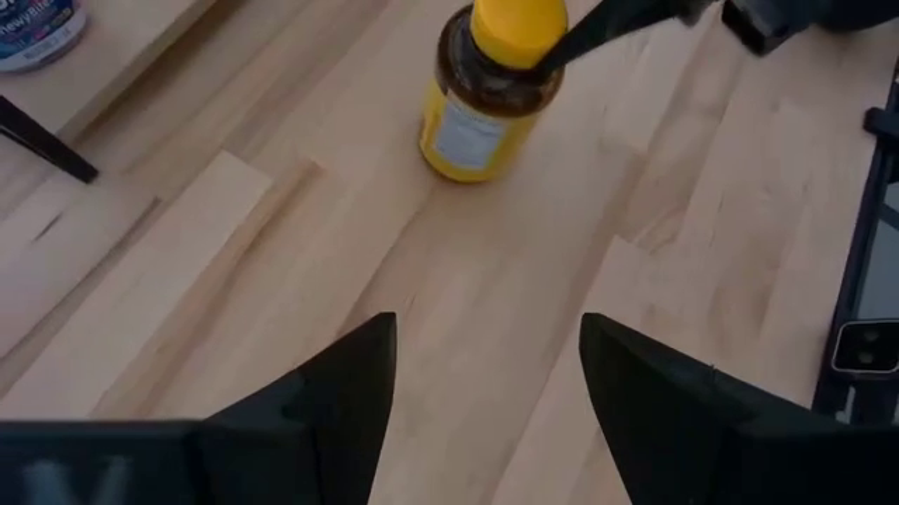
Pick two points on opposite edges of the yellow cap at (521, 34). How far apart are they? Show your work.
Real span ~ 4.5 cm
Endpoints: (472, 34), (563, 34)
Span in the image = 563 - 472 = 91 px
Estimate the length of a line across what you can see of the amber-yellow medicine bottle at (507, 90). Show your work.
Real span ~ 6.6 cm
Endpoints: (436, 76), (553, 99)
Span in the image = sqrt((553 - 436)**2 + (99 - 76)**2) = 119 px
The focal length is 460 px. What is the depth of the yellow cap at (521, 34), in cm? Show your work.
Depth = focal length * real span / span in the image = 460 * 4.5 / 91 = 22.7 cm
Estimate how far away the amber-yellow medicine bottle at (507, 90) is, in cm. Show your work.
Depth = focal length * real span / span in the image = 460 * 6.6 / 119 = 25.5 cm
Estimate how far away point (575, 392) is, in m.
0.315
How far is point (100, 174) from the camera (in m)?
0.291
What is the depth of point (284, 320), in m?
0.290
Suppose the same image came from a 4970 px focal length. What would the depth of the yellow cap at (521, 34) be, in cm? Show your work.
Depth = focal length * real span / span in the image = 4970 * 4.5 / 91 = 245.8 cm
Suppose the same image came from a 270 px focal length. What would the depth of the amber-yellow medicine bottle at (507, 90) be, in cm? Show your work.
Depth = focal length * real span / span in the image = 270 * 6.6 / 119 = 15.0 cm
